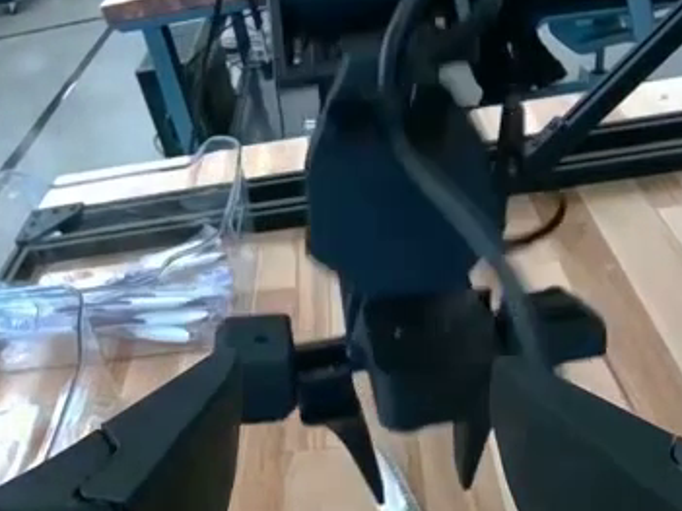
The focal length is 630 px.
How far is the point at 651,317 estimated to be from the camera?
45.8 centimetres

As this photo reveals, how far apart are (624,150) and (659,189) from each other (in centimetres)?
5.6

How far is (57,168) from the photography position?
2.814m

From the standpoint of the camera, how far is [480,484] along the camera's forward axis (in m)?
0.374

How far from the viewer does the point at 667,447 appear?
0.072m

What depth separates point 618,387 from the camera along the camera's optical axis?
41.5cm

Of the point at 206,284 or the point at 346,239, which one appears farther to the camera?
the point at 206,284

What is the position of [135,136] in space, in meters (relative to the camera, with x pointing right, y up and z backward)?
(-0.963, 0.551, -2.918)

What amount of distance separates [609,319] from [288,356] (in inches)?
11.07

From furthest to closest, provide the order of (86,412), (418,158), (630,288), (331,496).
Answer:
(630,288), (86,412), (331,496), (418,158)

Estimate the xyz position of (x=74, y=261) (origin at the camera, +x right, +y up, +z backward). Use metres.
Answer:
(-0.269, -0.006, -0.623)

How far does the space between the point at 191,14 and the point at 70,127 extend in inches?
75.76

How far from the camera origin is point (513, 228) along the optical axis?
56.5cm

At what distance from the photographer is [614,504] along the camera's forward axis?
71 millimetres

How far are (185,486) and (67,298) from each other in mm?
438

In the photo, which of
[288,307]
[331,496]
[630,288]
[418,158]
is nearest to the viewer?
[418,158]

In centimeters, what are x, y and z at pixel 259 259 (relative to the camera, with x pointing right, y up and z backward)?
(-7.7, -0.4, -58.7)

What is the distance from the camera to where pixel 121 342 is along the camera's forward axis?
52.1 cm

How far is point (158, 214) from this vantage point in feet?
2.169

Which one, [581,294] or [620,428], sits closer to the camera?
[620,428]

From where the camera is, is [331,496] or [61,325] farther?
[61,325]

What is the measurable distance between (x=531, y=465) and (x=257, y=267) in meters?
0.501

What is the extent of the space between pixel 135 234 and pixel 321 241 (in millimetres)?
472
